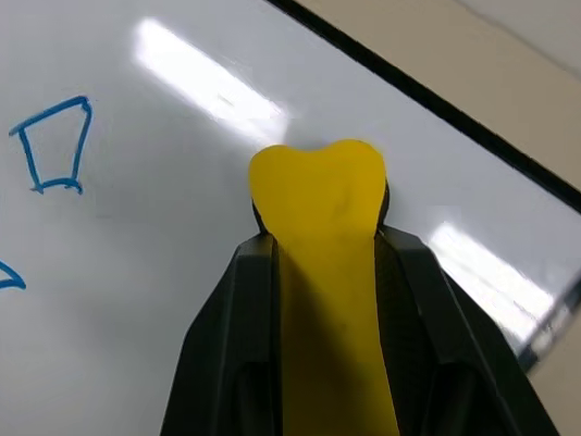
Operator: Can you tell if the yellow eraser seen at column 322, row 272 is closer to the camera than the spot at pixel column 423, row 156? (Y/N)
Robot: Y.
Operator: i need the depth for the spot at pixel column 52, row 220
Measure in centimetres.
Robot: 13.0 cm.
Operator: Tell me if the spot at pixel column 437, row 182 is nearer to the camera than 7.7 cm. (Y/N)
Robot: N.
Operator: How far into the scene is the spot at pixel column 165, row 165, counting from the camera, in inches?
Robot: 5.0 in.
